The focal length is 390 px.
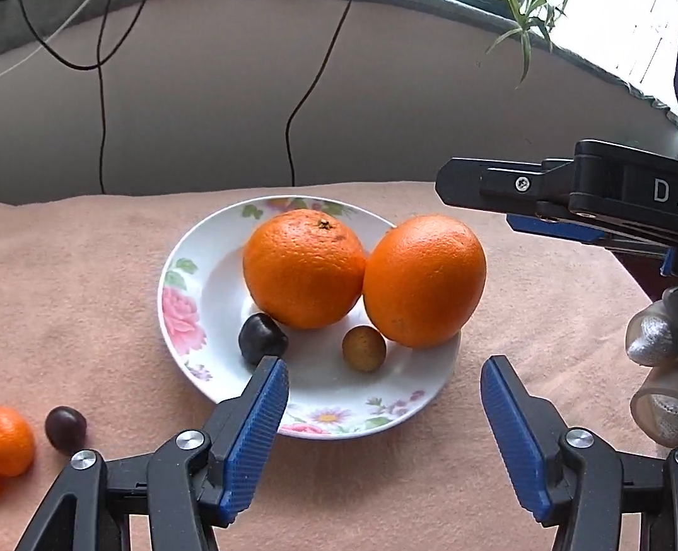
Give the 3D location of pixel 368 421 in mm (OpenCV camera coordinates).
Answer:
(13, 70, 177)

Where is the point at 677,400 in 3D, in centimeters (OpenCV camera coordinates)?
(12.2, 4.9, 9.7)

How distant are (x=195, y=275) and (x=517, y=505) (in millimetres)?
232

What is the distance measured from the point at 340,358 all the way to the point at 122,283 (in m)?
0.155

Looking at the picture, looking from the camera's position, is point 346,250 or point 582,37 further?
point 582,37

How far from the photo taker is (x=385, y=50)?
0.406m

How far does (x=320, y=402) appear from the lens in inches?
7.58

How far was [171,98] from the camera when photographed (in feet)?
1.208

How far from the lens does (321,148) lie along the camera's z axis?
0.477 meters

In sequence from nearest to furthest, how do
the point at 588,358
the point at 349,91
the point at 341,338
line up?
the point at 341,338
the point at 588,358
the point at 349,91

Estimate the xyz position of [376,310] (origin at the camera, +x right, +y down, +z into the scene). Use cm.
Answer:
(2.0, 1.8, 20.2)

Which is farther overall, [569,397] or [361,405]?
[569,397]

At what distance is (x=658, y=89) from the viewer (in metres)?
1.343

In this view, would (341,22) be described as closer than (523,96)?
Yes

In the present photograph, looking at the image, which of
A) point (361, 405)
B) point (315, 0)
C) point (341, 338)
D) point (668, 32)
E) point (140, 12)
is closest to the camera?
point (361, 405)

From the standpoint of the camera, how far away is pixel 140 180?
423 millimetres

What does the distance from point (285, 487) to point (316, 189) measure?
0.261 metres

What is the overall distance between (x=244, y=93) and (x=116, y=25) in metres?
0.173

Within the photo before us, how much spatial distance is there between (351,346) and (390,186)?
215 millimetres

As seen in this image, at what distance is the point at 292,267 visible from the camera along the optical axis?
0.662 ft

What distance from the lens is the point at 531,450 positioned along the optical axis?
0.069m

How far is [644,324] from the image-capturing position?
0.120m

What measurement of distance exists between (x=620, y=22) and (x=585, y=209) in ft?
6.772
